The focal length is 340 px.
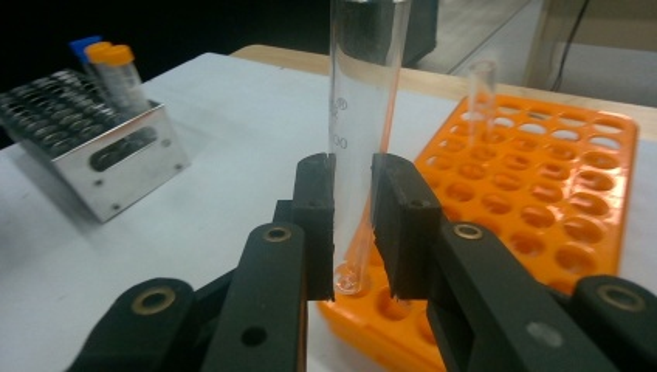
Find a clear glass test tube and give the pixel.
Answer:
[361,117]

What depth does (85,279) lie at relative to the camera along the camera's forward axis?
268 mm

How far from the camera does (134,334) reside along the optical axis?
0.051 meters

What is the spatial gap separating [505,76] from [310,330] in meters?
2.008

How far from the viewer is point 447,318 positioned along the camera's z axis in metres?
0.075

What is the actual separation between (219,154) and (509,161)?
28.5 centimetres

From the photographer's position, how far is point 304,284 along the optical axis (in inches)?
2.56

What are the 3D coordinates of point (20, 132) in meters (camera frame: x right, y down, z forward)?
(-0.295, -0.051, 0.321)

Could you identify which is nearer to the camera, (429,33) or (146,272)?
(146,272)

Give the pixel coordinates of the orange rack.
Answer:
(558, 210)

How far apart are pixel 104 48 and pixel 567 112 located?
1.276 ft

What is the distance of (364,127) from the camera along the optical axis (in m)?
0.073

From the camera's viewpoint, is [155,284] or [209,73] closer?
[155,284]

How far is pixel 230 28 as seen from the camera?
2.700 feet

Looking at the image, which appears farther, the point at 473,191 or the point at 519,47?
the point at 519,47

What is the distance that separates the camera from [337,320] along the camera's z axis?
0.559ft

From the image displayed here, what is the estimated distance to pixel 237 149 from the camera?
37.7 cm

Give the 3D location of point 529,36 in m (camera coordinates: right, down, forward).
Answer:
(1.310, -0.973, 2.177)

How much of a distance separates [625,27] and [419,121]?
126.6cm
